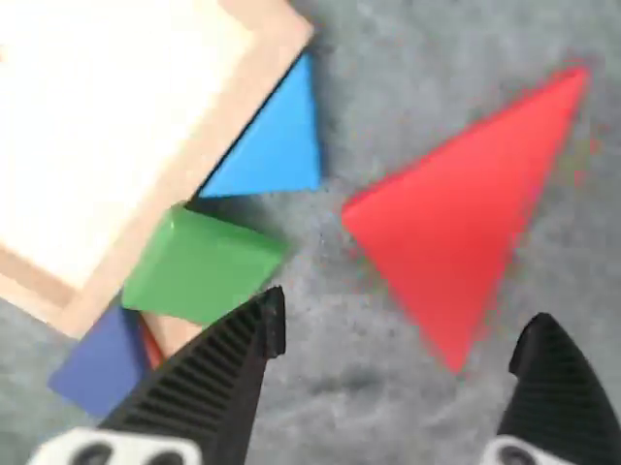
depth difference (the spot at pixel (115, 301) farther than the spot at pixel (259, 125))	1.1 inches.
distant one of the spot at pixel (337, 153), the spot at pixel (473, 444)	The spot at pixel (473, 444).
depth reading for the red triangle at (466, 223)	5.0 inches.
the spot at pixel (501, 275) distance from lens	5.5 inches.
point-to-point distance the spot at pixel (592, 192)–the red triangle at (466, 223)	1.5 inches.
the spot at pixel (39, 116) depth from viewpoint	4.7 inches.
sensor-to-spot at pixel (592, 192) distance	5.0 inches.
